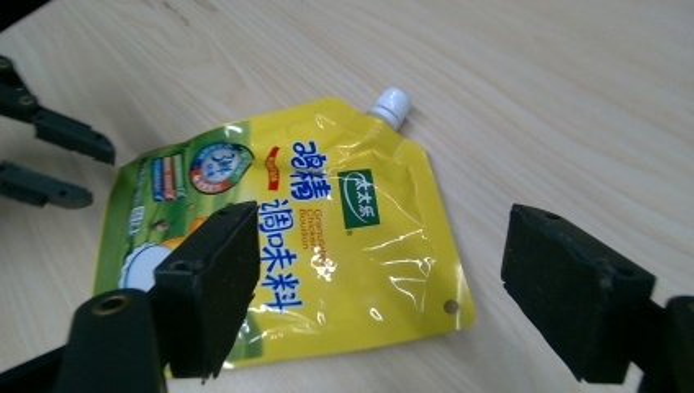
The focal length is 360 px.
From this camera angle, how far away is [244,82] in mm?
268

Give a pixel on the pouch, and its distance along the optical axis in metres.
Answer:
(328, 221), 0.191 metres

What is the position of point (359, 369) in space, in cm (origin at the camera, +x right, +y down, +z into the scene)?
(0.6, 8.5, 17.5)

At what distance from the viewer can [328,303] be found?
177 millimetres

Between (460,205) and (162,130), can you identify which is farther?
(162,130)

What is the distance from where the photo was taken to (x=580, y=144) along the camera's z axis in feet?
0.66

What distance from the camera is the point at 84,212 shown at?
24.5 cm

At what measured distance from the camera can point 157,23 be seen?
1.043 ft

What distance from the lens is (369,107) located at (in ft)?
0.78

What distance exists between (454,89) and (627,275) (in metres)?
0.19

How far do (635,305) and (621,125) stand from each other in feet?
0.60

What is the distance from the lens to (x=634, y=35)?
0.23 metres

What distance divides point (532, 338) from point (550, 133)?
116 millimetres

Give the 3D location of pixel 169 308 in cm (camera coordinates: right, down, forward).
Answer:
(-3.3, 2.1, 6.6)

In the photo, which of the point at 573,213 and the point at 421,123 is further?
the point at 421,123

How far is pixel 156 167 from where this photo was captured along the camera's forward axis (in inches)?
8.92

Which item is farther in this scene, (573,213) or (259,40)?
(259,40)

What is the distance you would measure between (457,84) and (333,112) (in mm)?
84
